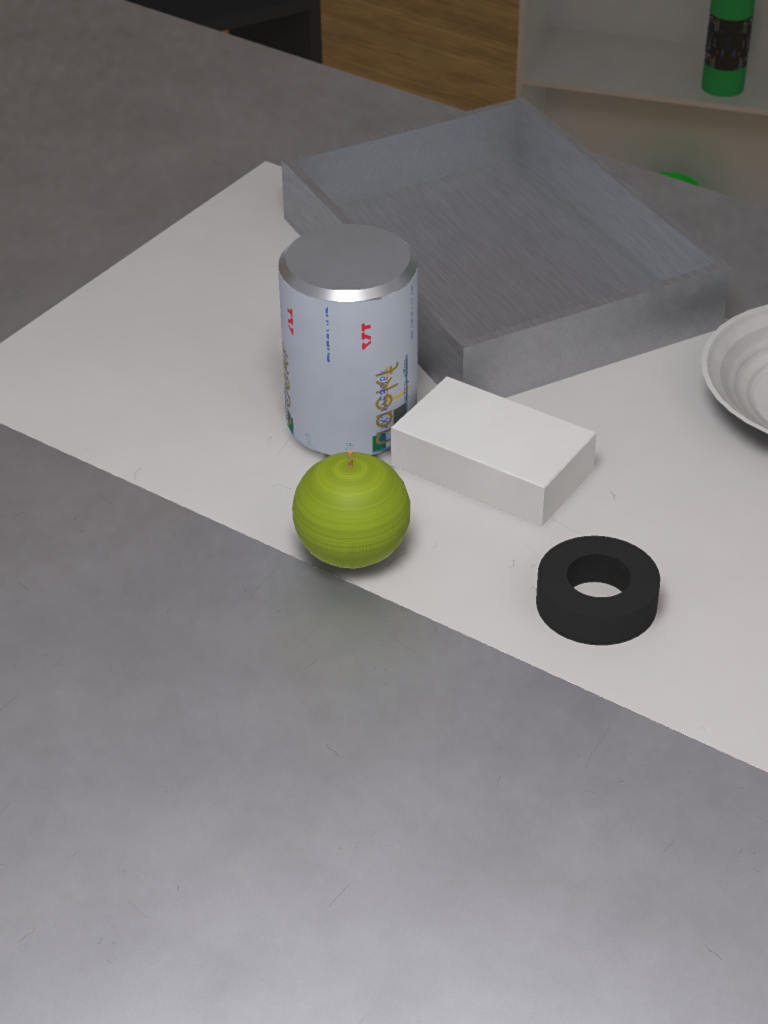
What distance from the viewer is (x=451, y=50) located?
11.173ft

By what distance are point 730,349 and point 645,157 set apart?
1866mm

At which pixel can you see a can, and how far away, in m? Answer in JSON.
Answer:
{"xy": [348, 336], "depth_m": 0.965}

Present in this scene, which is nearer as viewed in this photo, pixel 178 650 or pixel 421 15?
pixel 178 650

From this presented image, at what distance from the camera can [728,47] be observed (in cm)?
255.0

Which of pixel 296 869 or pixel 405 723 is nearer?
pixel 296 869

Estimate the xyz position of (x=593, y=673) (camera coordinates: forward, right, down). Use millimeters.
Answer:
(892, 101, 78)

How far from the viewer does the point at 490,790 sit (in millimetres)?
836

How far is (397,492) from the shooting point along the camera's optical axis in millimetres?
928

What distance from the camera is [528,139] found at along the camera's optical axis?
1.252m

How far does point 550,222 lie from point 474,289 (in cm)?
9.5

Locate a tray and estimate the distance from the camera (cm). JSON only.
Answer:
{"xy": [516, 246], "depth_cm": 118.4}

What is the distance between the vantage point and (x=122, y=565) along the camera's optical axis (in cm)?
95.6

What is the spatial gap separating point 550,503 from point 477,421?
2.54 inches

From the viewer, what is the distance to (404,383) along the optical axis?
3.290ft

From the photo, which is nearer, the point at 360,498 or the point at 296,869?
the point at 296,869

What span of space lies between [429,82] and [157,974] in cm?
272.8

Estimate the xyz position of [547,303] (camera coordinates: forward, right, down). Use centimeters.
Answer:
(113.4, 10.0, -12.8)

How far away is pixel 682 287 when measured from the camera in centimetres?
108.0
